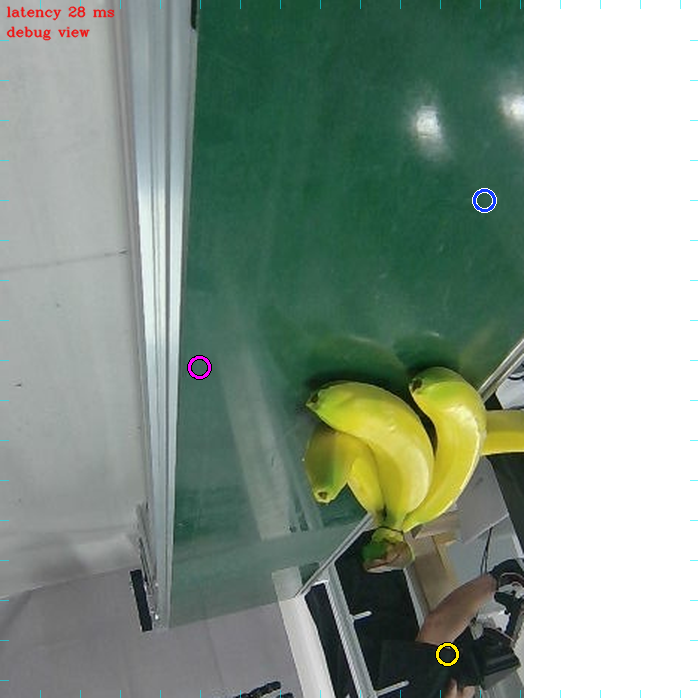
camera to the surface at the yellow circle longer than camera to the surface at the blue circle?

Yes.

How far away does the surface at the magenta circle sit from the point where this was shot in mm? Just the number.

406

